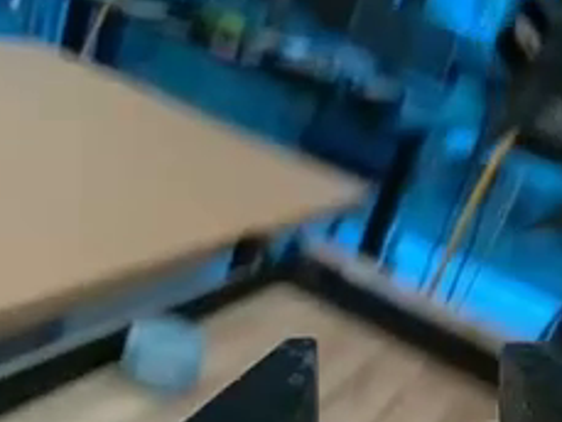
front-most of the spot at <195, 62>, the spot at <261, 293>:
the spot at <261, 293>
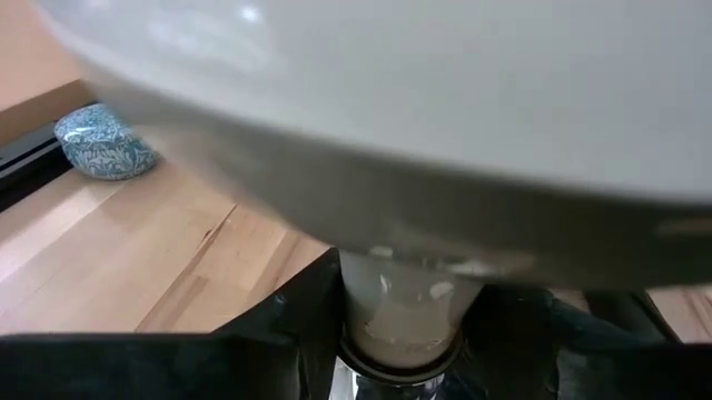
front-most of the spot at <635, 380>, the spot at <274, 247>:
the spot at <635, 380>
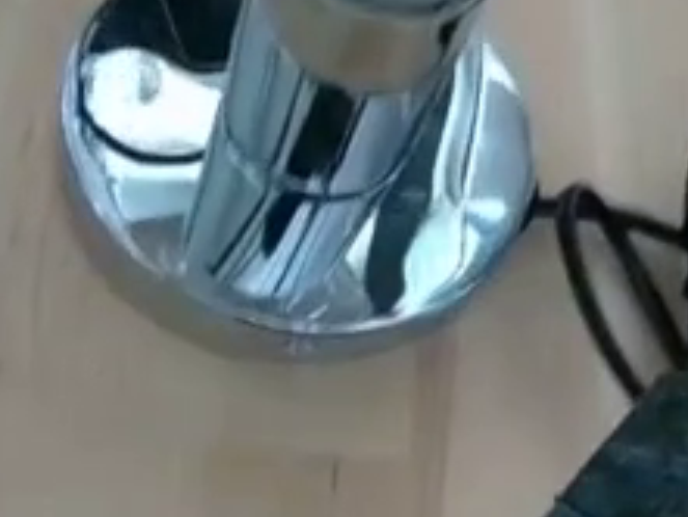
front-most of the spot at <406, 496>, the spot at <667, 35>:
the spot at <406, 496>
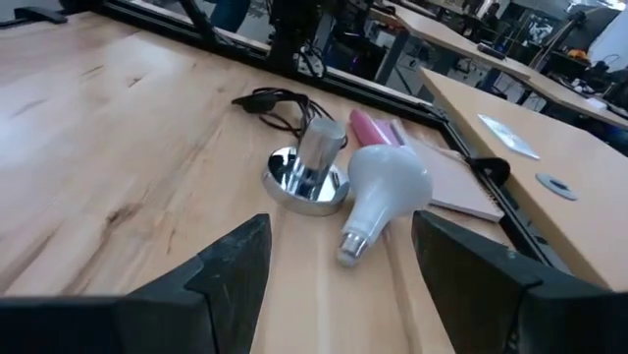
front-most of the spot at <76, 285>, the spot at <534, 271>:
the spot at <534, 271>
